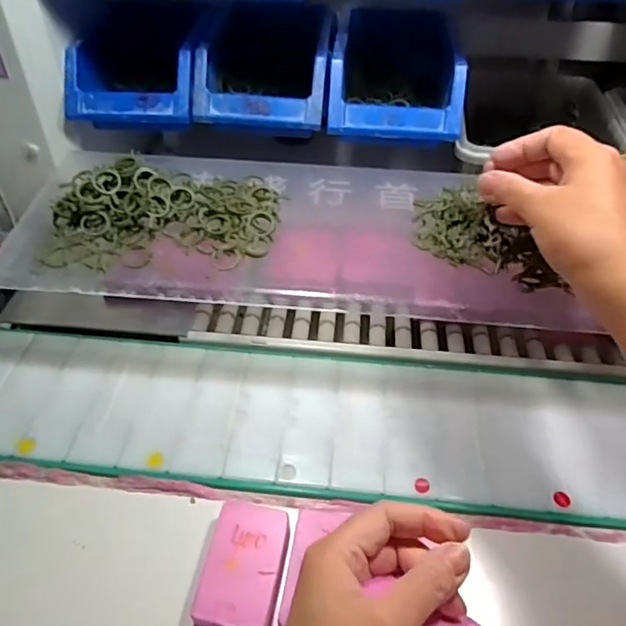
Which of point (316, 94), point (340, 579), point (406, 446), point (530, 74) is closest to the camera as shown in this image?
point (340, 579)

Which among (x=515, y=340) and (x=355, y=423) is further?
(x=515, y=340)

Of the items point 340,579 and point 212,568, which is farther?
point 212,568

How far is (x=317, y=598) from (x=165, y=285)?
232 mm

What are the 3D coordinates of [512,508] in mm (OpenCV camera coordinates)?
(136, 132, 391)

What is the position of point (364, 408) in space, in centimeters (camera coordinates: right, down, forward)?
(4.0, 7.2, 43.6)

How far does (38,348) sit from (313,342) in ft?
0.766

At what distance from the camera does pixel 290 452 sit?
414 mm

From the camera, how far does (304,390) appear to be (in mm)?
447

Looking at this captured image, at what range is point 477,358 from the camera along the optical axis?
0.481 meters

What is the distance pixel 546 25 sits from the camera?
0.566m

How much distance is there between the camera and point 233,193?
455mm

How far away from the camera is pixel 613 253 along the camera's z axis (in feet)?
0.935

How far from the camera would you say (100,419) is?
42.9cm

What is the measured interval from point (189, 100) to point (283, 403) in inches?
11.33

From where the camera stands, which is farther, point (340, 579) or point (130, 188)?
point (130, 188)

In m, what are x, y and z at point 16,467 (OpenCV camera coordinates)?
(-0.212, 0.109, 0.408)

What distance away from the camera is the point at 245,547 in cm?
35.9

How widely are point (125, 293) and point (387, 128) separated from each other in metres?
0.269

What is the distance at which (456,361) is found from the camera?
0.478 meters

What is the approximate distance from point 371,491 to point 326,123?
1.030ft

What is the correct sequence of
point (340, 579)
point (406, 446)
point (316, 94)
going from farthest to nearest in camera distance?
point (316, 94) → point (406, 446) → point (340, 579)

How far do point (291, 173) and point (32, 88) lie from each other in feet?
0.816
